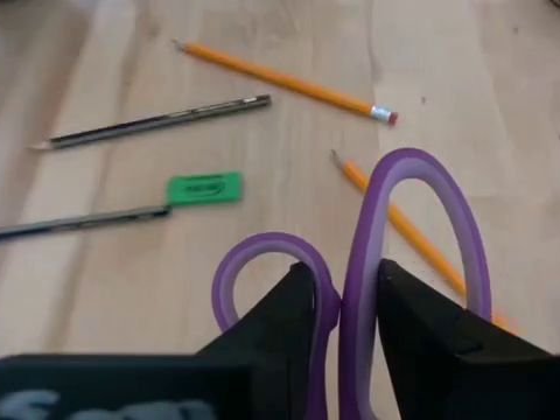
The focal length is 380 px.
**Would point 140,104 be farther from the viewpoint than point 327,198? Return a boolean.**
True

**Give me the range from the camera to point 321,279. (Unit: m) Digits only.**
0.097

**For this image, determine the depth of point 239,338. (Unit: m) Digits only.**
0.063

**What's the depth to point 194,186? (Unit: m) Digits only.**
0.254

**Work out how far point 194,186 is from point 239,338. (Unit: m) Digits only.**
0.201

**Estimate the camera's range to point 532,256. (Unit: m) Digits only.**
0.222

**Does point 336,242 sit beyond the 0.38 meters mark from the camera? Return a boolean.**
False

